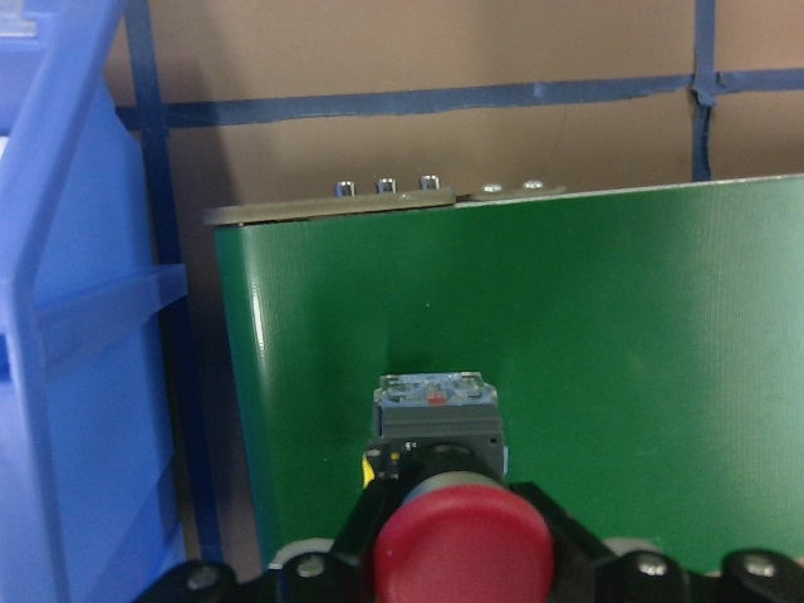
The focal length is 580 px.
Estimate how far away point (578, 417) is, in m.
0.205
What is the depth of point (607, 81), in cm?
26.2
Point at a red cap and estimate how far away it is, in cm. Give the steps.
Pixel: (461, 543)
Edge pixels: (376, 543), (552, 543)
Apparent size = 552 - 376 = 176 px
True size: about 3.8 cm
Depth = focal length * true size / apparent size = 580 * 3.8 / 176 = 12.5 cm
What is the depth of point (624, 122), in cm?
26.6
